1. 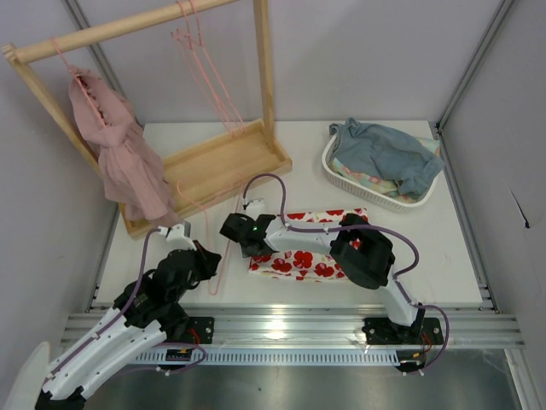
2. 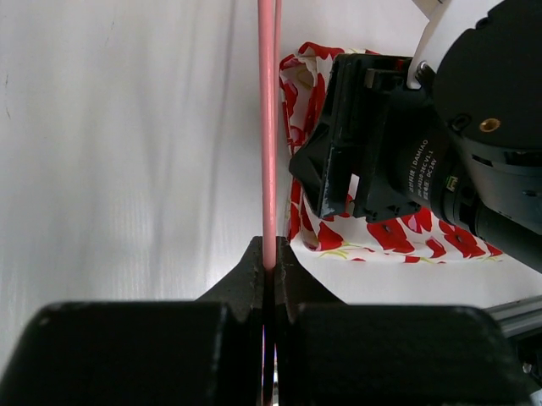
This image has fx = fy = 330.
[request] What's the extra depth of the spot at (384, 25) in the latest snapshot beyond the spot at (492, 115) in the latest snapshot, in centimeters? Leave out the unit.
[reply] 26
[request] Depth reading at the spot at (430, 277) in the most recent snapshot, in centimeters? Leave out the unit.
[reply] 36
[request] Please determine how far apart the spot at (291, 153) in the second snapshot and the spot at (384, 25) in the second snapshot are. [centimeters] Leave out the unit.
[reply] 21
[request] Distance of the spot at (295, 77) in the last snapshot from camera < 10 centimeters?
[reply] No
